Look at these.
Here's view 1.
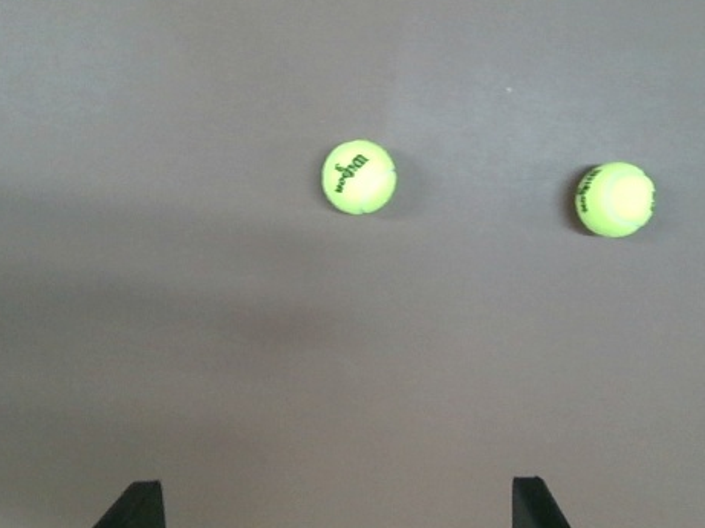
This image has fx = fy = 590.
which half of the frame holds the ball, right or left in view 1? Right
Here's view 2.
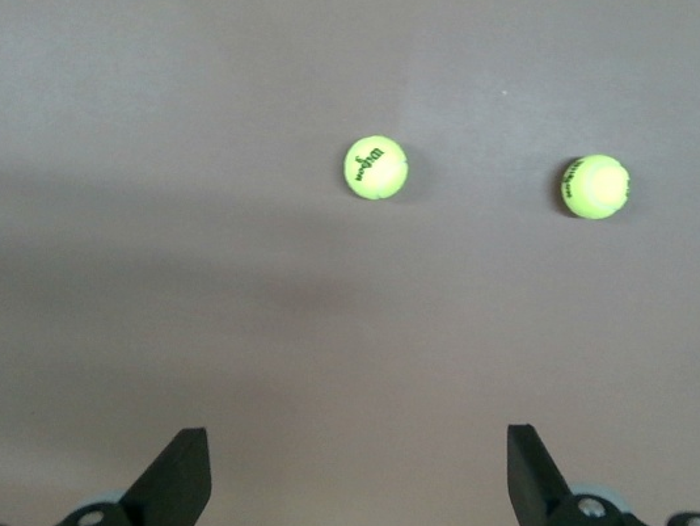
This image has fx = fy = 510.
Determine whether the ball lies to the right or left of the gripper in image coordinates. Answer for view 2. Right
